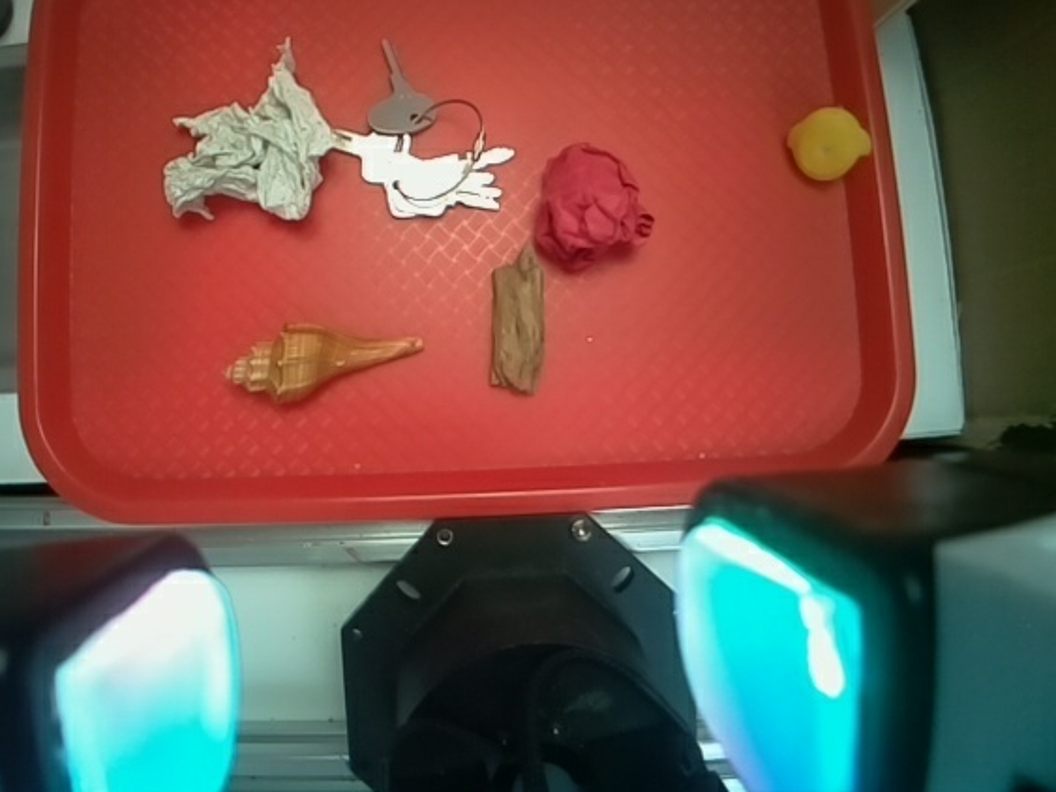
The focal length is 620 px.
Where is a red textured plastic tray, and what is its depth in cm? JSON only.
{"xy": [456, 496], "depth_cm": 25.8}
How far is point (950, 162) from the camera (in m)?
0.287
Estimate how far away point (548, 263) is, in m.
0.276
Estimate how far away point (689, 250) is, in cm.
27.8
